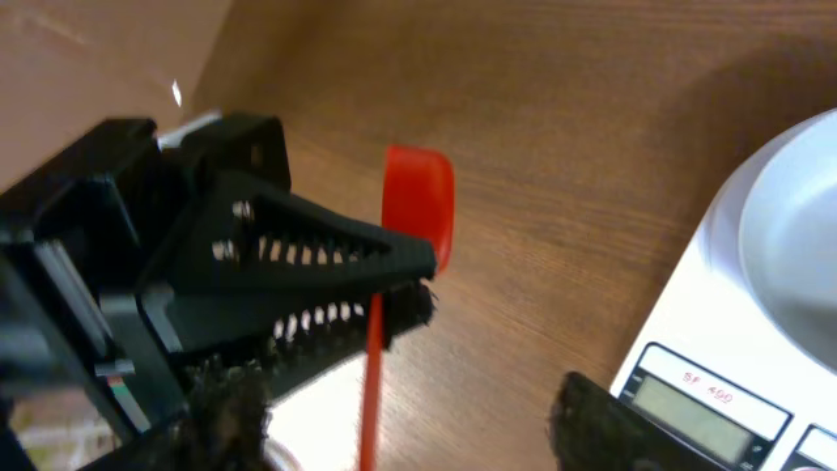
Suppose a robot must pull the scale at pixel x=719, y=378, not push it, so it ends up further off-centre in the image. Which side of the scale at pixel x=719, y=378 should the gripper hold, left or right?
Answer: right
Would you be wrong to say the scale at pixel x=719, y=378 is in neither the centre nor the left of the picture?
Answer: no
